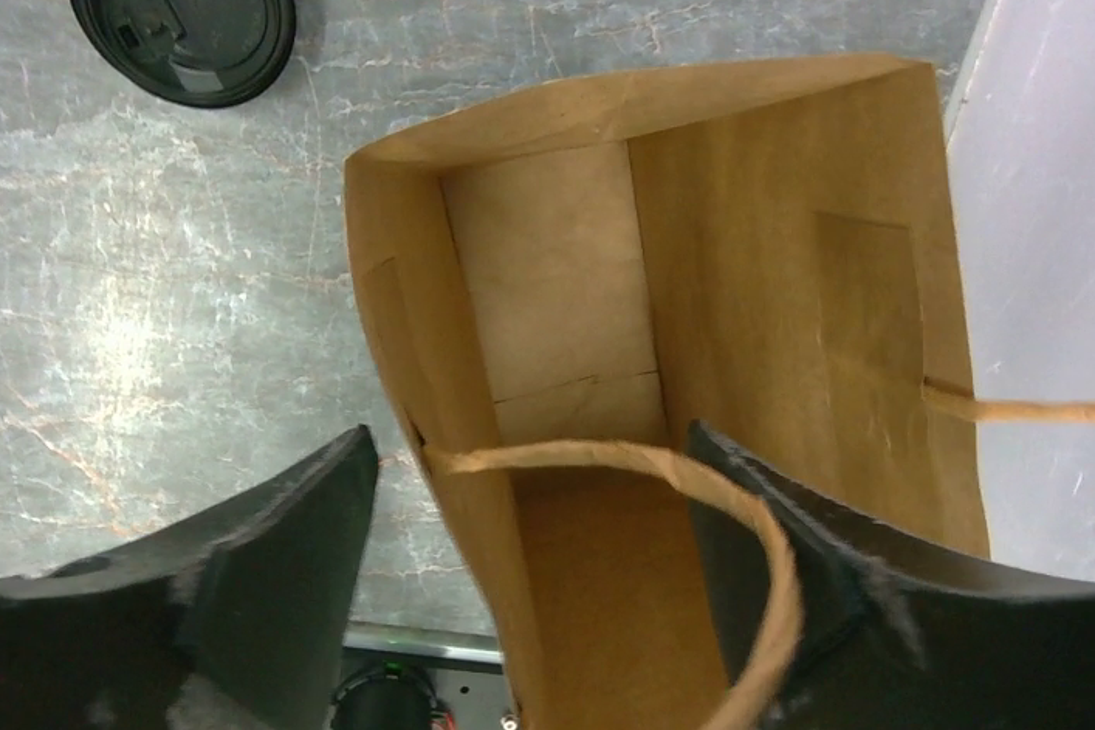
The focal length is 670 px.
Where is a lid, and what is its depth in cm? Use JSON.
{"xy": [199, 45], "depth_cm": 32.3}
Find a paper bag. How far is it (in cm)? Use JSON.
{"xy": [651, 241], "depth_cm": 38.6}
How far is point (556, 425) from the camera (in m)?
0.42
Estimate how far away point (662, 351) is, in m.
0.41
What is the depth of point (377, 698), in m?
0.41
